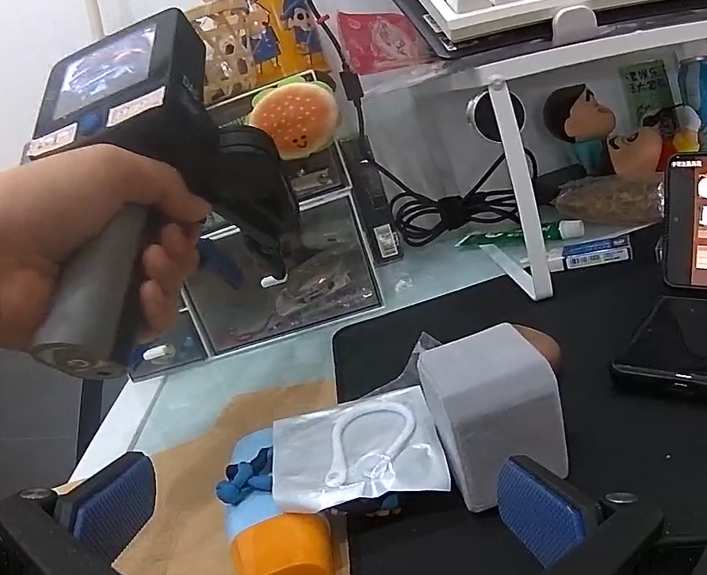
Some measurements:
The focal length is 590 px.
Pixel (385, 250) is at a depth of 53.3cm.
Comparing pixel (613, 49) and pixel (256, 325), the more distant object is pixel (256, 325).
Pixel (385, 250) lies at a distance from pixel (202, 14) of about 26.2cm.
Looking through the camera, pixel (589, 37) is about 31.3cm away.
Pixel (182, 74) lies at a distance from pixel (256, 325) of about 24.0cm.
